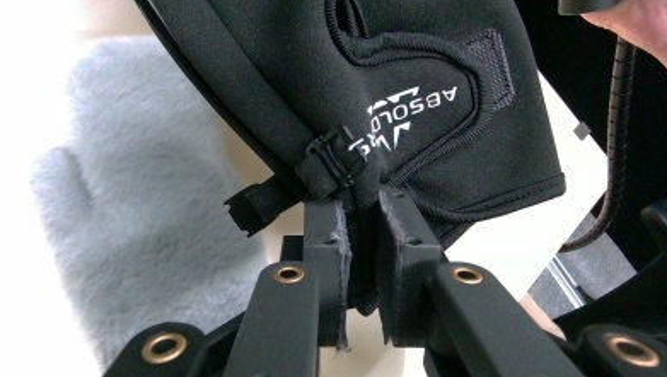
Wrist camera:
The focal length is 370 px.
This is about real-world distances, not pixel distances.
Distance between point x=285, y=164 and point x=7, y=81 please
224 mm
At which pixel can you see a black glove, and how far away, in mm?
x=403, y=98, 111 mm
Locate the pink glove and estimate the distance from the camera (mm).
no pink glove visible
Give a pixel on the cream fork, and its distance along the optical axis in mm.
cream fork not visible
Looking at this photo, what's the depth of point x=418, y=297?
78 mm
